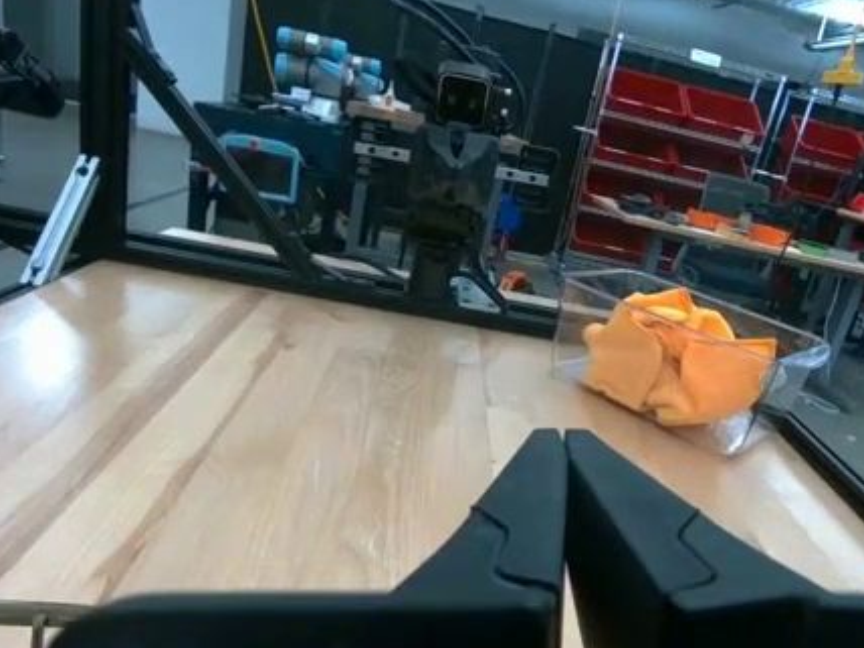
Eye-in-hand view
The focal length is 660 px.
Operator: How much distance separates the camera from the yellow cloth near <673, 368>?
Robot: 58.2 cm
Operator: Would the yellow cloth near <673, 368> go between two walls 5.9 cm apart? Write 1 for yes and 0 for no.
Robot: 0
